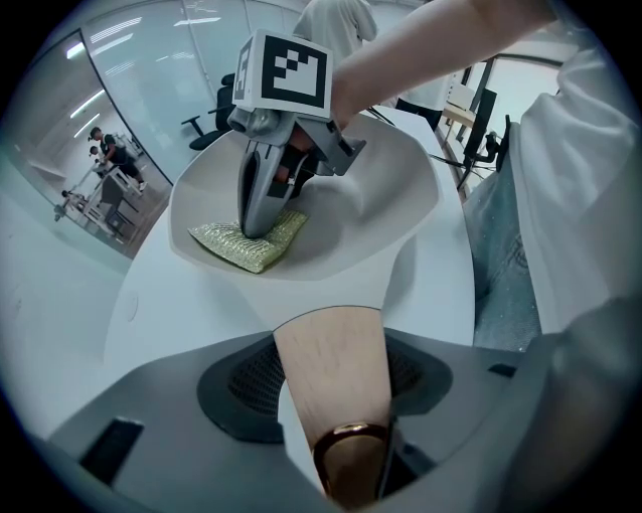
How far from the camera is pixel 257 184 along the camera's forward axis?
127mm

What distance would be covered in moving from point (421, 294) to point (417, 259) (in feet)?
0.157

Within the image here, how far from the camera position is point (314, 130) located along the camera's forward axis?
0.343 feet

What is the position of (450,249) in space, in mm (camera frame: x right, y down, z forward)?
(192, -9, 185)

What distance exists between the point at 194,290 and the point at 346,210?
254 mm

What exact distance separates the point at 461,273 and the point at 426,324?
9.6 cm

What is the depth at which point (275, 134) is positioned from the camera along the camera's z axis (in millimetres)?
101

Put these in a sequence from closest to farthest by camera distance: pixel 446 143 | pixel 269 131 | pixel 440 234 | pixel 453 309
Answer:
1. pixel 269 131
2. pixel 453 309
3. pixel 440 234
4. pixel 446 143

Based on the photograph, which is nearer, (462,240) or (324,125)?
(324,125)

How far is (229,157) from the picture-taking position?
0.194 meters

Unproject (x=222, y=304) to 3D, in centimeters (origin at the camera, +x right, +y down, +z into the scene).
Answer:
(-12.9, 6.3, 17.6)

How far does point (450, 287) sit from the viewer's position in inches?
6.49

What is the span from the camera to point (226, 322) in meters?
0.166

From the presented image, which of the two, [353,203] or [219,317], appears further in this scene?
[353,203]

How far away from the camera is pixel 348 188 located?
231mm

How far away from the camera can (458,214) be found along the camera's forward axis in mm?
209

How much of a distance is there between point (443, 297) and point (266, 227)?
233 mm

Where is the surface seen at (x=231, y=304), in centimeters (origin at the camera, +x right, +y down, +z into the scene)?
(-11.5, 6.2, 17.5)

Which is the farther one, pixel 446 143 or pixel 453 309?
pixel 446 143

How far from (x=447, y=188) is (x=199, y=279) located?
0.469 m

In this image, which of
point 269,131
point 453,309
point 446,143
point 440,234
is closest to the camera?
point 269,131

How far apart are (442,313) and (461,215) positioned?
182 mm

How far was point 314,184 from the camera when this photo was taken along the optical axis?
0.235 meters
